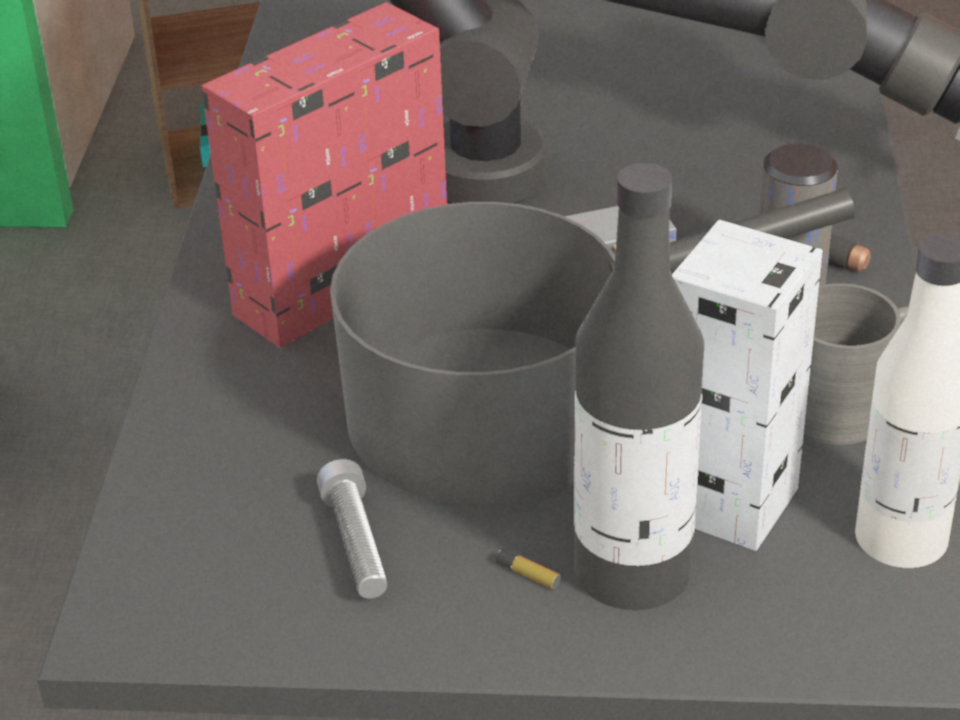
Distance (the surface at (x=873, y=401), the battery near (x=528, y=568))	0.24 metres
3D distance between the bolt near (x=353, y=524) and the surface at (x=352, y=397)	0.10 metres
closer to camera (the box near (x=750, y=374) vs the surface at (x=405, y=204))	The box near (x=750, y=374)
